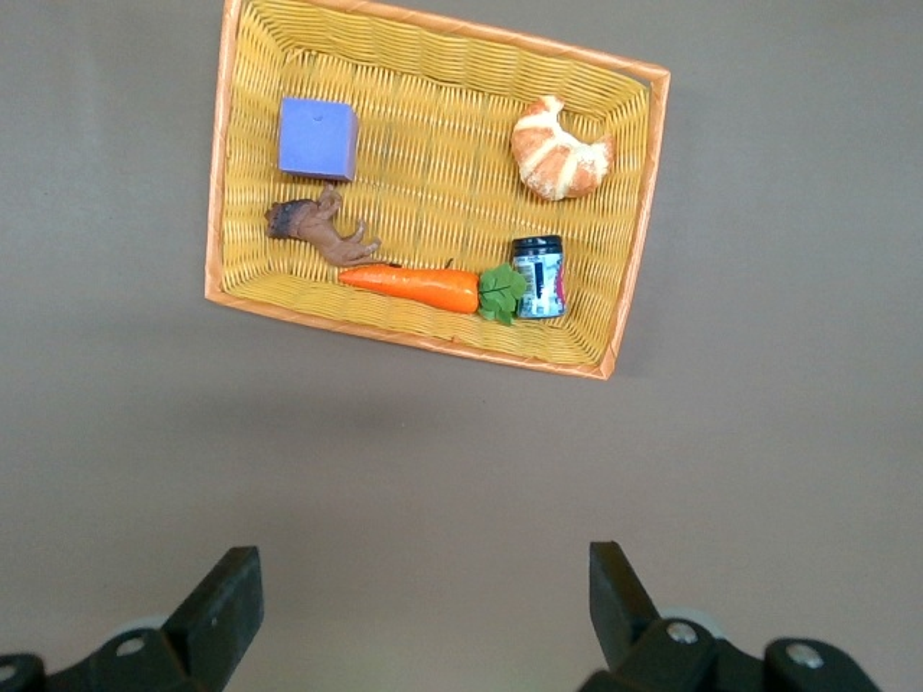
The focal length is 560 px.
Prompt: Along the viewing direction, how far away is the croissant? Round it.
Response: 20 inches

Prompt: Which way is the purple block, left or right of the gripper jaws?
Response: left

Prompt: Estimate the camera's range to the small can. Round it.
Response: 21 inches

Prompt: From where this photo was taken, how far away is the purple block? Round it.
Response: 20 inches

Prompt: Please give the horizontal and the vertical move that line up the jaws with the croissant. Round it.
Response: 4 inches right, 7 inches up

